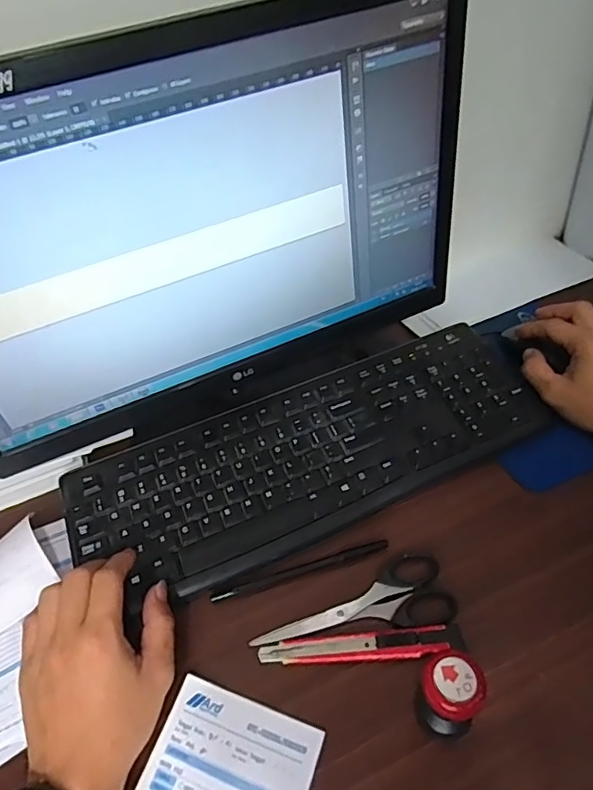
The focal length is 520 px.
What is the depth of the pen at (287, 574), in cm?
42.2
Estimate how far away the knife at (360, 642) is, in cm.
37.5
